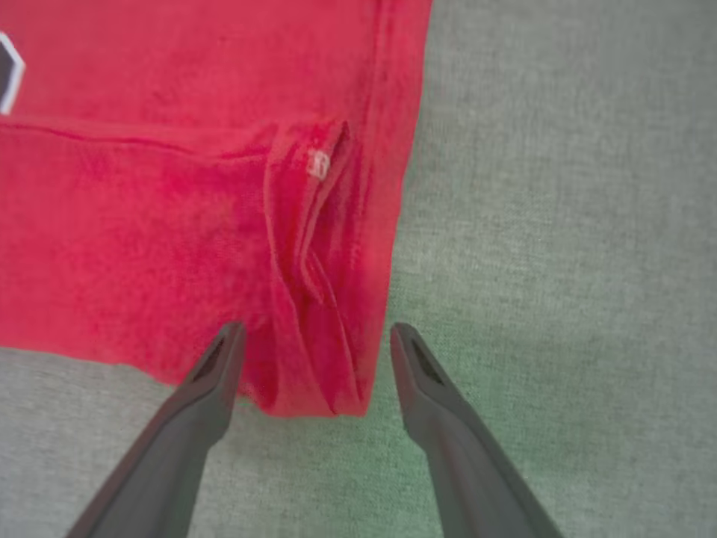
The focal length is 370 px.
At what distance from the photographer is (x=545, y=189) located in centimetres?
13.2

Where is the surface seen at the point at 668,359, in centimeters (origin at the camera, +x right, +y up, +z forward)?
(10.2, -3.0, 13.1)

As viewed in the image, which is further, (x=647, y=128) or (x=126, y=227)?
(x=647, y=128)

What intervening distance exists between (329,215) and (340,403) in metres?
0.059

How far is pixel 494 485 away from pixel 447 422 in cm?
1.4

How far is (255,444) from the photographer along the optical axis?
0.378ft

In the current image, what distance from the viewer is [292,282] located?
0.106 m

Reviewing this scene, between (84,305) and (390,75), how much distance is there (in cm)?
12.4

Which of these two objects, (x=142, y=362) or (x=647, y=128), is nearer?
(x=142, y=362)

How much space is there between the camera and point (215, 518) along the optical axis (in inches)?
4.45

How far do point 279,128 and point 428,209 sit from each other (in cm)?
5.5

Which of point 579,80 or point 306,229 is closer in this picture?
point 306,229

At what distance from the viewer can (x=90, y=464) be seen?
110 millimetres

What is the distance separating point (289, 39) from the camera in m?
0.119

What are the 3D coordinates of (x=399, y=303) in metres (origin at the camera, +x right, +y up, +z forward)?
(0.013, -0.011, 0.123)

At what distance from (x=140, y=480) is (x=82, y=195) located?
9.5cm

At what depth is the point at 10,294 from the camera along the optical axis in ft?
0.344

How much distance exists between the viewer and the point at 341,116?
0.387 feet

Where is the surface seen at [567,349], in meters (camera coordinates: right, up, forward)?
(0.067, -0.026, 0.127)

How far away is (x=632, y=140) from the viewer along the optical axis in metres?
0.139

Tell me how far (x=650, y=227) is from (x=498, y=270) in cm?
5.6
